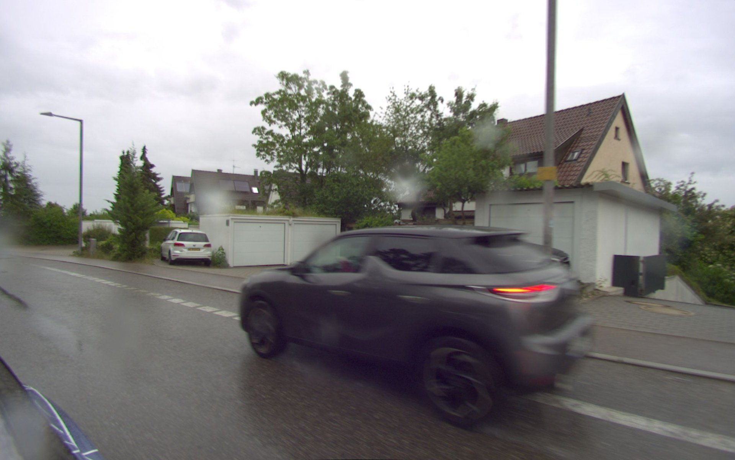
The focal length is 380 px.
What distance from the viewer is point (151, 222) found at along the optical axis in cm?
1864

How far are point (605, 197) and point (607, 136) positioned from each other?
14399 mm

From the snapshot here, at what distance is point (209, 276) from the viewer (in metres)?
12.5

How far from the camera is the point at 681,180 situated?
15755 millimetres

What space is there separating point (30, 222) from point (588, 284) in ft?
166

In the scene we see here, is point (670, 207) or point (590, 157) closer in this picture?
point (670, 207)

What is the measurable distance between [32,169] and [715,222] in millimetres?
66780

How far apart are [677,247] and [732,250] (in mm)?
14350

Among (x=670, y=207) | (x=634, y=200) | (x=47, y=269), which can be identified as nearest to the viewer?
(x=634, y=200)

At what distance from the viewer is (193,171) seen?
179 feet

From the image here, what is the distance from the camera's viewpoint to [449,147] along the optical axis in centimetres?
1395

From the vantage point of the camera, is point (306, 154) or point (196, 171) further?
point (196, 171)

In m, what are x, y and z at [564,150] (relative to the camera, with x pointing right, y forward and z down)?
(10.74, 20.29, -4.04)

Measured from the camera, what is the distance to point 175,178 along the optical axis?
62485 mm

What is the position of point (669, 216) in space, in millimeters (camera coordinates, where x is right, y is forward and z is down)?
(10512, 13062, -394)

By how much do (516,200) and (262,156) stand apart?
18.5m

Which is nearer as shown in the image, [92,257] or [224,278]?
[224,278]

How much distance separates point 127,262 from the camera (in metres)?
18.2

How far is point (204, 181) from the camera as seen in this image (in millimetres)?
54293

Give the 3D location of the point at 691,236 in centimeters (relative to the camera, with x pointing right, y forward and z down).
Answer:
(1191, 1381, 27)

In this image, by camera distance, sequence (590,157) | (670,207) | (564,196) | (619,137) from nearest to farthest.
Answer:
(564,196) < (670,207) < (590,157) < (619,137)

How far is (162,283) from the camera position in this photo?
1122 centimetres

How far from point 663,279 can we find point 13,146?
53.3m
